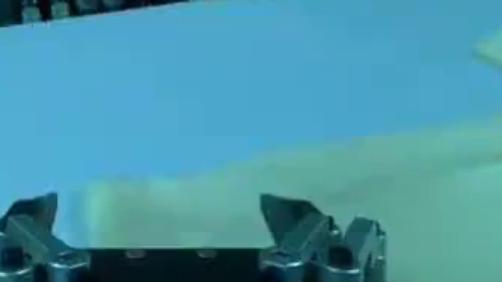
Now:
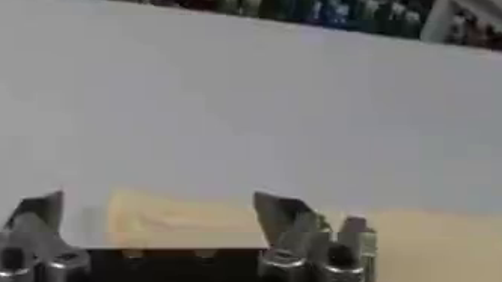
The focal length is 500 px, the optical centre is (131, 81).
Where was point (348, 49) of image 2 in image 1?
[367, 3]
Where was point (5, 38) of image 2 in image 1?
out of view
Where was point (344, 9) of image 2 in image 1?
out of view
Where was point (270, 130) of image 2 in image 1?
[321, 164]
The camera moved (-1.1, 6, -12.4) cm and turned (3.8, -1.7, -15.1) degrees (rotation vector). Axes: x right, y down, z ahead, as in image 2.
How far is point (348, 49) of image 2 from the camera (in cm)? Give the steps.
Same point in image 1: (367, 3)
Lens distortion: small
With the camera's turn undone = (367, 3) rotated by (-3.8, 1.7, 15.1) degrees = (392, 102)
Shift in y = 102 - 49 = 53 px
Pixels from centre = 102 - 81 = 21 px
Depth = (focal length * move down - pixels from centre * move ahead) / shift = (500 * 6 - 21 * (-12.4)) / 53 = (3000 - (-260.4)) / 53 = 3260.4 / 53 = 61.5 cm
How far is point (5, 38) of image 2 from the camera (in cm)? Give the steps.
Same point in image 1: out of view, so can't triangulate
Depth: about 50.2 cm
